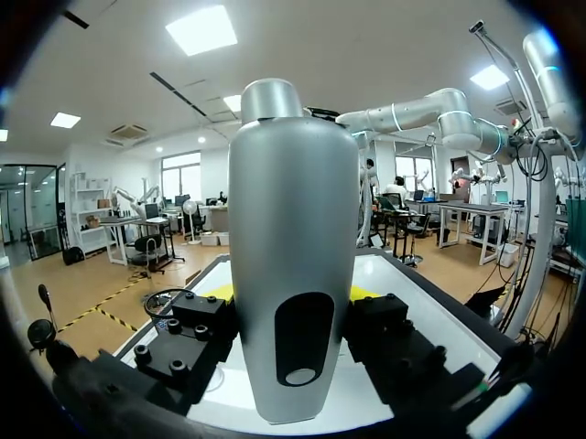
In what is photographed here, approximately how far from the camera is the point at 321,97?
9.522 feet

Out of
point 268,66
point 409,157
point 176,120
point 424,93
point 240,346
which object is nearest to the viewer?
point 240,346

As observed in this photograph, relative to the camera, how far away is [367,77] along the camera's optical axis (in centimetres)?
213.7

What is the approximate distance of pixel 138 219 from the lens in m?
2.414

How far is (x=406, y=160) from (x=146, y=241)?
6.157 m

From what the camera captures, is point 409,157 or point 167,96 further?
point 409,157

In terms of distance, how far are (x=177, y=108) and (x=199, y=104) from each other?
0.420 m

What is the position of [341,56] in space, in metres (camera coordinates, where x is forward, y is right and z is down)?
(1.707, 0.594, -1.905)

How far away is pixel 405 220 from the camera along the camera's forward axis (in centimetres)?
223.7

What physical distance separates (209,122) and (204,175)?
2.125 metres

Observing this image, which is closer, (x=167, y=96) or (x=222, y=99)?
(x=167, y=96)

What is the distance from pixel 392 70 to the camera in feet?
6.064

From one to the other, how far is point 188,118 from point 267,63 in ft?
7.033

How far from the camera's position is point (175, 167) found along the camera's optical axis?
5.239 m

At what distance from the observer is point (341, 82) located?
2.384m

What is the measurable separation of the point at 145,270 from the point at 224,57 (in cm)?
314.6

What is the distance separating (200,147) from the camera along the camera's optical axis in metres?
4.971

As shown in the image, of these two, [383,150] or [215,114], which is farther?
[383,150]

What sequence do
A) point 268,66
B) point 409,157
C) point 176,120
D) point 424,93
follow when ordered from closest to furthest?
point 268,66 → point 424,93 → point 176,120 → point 409,157

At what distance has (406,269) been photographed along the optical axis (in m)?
0.507

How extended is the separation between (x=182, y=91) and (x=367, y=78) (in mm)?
2739

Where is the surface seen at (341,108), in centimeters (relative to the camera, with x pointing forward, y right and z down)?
(333.5, 97.1, -208.2)

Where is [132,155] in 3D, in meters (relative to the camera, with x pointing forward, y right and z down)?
(4.029, -4.698, -1.694)
